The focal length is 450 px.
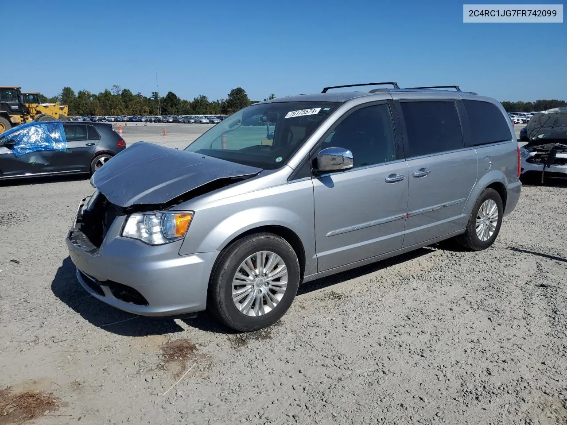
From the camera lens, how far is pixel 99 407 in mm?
2693

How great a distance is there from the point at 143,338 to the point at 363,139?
254 cm

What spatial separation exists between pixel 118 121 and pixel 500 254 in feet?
260

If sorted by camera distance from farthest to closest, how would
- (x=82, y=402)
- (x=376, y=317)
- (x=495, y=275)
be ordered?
(x=495, y=275), (x=376, y=317), (x=82, y=402)

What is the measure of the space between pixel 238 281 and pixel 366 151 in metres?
1.71

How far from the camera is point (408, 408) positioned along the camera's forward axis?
8.82 feet

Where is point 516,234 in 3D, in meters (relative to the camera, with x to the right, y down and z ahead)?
(3.26, 0.31, 6.32)

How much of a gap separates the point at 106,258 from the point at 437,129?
11.5 feet

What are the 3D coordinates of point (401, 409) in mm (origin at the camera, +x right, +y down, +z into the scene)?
(698, 1168, 2680)

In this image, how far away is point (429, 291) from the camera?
4375 millimetres

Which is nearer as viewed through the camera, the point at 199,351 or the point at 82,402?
the point at 82,402

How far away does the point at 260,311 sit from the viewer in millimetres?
3557

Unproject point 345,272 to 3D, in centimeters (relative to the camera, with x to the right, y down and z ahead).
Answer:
(68, 65, 491)

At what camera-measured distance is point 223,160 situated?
154 inches

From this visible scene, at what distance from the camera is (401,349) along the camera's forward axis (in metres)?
3.34

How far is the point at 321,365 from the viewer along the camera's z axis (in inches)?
123

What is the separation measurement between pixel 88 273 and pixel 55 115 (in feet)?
110

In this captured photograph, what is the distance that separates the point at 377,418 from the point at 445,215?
2.82 m

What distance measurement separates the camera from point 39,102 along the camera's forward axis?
33938 mm

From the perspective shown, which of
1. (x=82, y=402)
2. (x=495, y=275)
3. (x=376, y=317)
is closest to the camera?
(x=82, y=402)

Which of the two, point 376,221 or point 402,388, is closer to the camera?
point 402,388

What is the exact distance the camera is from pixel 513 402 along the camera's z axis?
2.74 m

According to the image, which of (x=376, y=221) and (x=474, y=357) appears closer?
(x=474, y=357)
